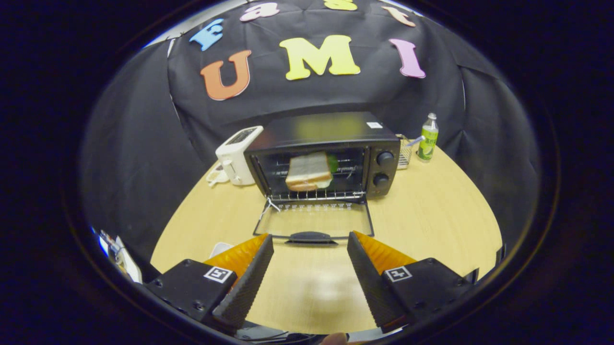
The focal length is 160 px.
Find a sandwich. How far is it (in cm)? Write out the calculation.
Location: (309, 171)
Edges: (286, 177), (330, 168)
Span in pixels = sqrt((330 - 286)^2 + (177 - 168)^2) = 45 px
Physical span ≈ 9.6 cm
Distance from the camera = focal length * physical span / span in pixels = 160 * 9.6 / 45 = 34.1 cm
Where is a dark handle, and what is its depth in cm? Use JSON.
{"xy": [309, 237], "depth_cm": 27.5}
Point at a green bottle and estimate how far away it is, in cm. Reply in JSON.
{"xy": [427, 139], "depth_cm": 39.4}
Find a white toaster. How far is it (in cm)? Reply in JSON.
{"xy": [235, 155], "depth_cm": 41.4}
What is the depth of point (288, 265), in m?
0.26
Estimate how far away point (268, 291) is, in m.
0.21
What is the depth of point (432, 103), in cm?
55.9
